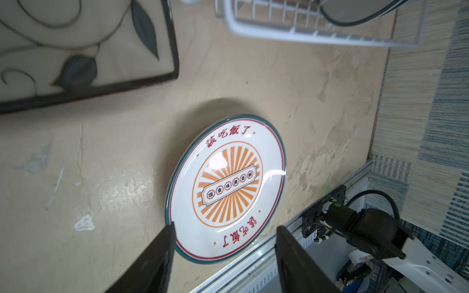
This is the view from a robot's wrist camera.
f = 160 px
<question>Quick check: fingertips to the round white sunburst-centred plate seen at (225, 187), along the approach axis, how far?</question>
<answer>11.8 centimeters.</answer>
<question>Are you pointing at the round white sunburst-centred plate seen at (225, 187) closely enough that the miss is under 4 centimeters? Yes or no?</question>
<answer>No</answer>
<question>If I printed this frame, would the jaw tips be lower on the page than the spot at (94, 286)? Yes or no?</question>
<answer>No.</answer>
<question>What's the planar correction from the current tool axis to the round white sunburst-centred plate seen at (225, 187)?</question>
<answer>0.2 centimeters to the left / 7.0 centimeters down.</answer>
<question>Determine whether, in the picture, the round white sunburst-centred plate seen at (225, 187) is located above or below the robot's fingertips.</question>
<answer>Above.</answer>
